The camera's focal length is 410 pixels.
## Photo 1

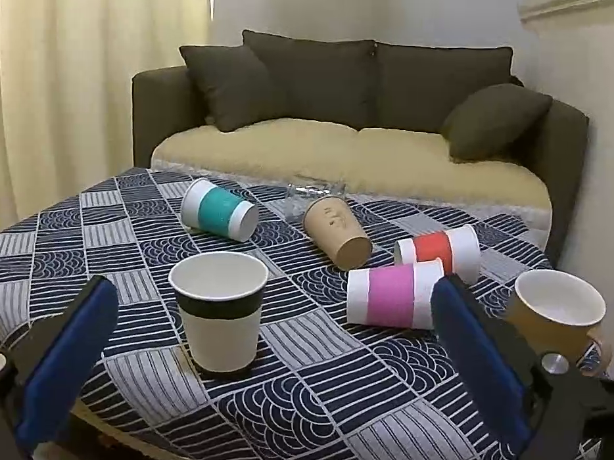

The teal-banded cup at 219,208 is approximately 63 mm in width.
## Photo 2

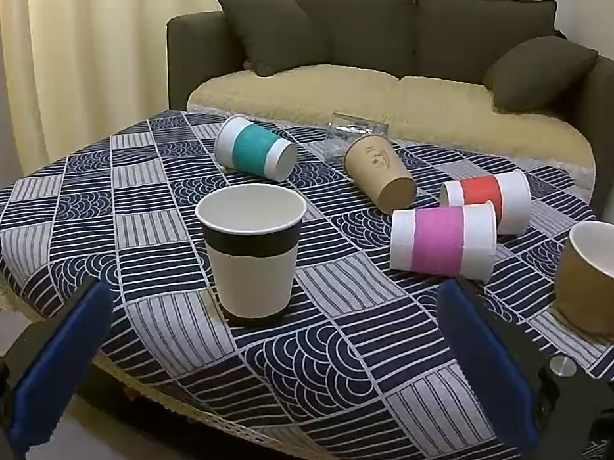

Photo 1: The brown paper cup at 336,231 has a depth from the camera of 480 mm.
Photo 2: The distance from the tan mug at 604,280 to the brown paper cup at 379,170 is 274 mm.
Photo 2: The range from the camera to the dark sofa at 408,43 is 1380 mm.
